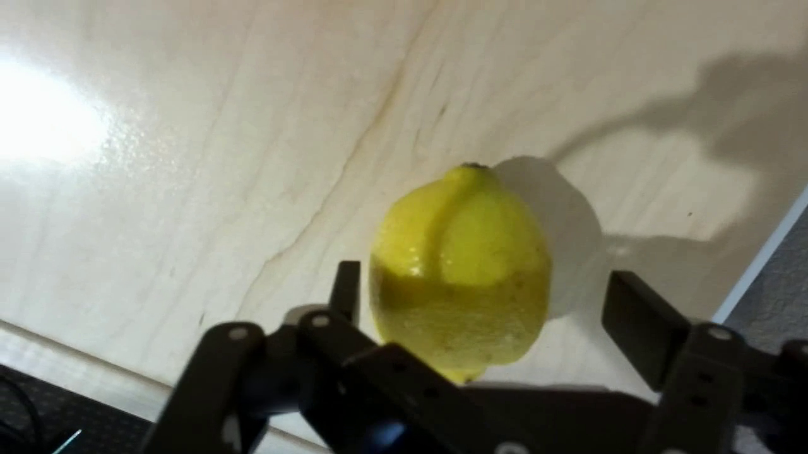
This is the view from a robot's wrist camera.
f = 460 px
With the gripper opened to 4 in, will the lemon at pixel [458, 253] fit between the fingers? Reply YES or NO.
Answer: YES
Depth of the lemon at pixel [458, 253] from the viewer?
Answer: 148 mm
